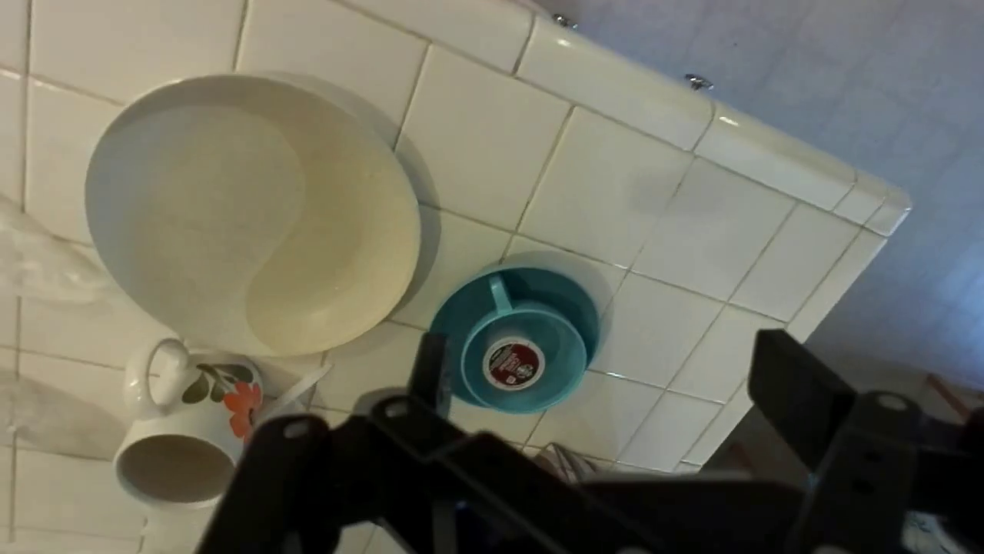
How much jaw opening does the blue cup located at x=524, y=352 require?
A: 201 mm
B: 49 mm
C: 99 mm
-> C: 99 mm
